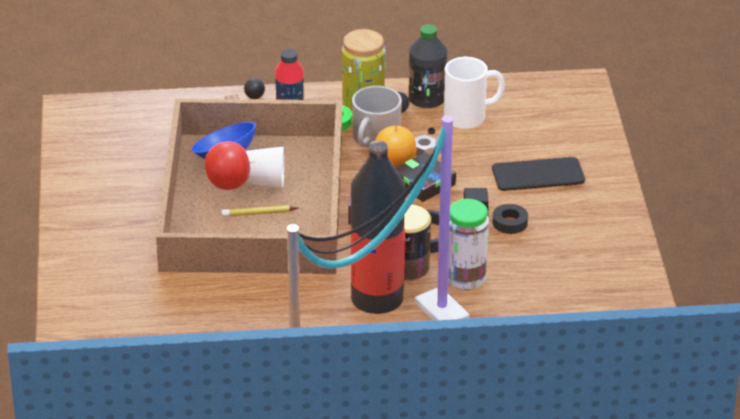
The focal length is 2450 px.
> Measure how far the jar seen at (468, 244) and the mug seen at (374, 113) are from each other. Report lengths in metres. Leave out the unit.
0.43
> Distance, the bottle seen at (427, 69) to the ball seen at (254, 88), in metres? Leave out the unit.
0.32
> please estimate depth for the jar seen at (468, 244)
Report lengths in metres. Leave out the unit.
4.02
> What is the depth value of the ball seen at (254, 88), in metres? Leave out the unit.
4.49
> Estimate how far from the lens pixel (518, 291) is. Report lengths in metres. Leave out the unit.
4.08
> How long would a straight line from pixel (561, 182) to pixel (223, 5) be, in metres? Leave out the unit.
1.84
> Compute the depth of pixel (631, 209) in camera coordinates. Report lengths in metres. Leave out the unit.
4.26
